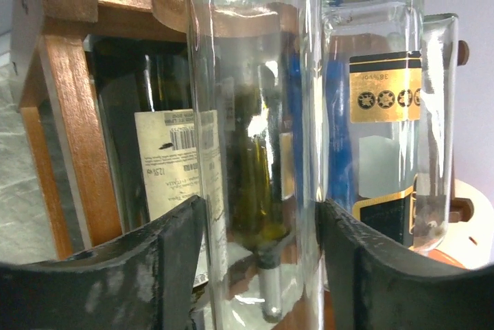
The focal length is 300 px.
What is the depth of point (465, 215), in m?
0.392
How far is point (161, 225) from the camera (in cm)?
10.0
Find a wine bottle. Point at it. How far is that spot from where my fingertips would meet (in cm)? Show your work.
Where the fingertips would meet: at (262, 201), depth ≈ 14.9 cm
Wine bottle: at (371, 27), depth ≈ 16.3 cm
Forward = object depth - fingertip depth = 16.3 - 14.9 = 1.4 cm
Right of the fingertips ≈ 6.0 cm
Down from the fingertips ≈ -9.5 cm
Distance = sqrt(forward^2 + right^2 + down^2) = sqrt(1.4^2 + 6.0^2 + (-9.5)^2) = 11.3 cm
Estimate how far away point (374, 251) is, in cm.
8.1
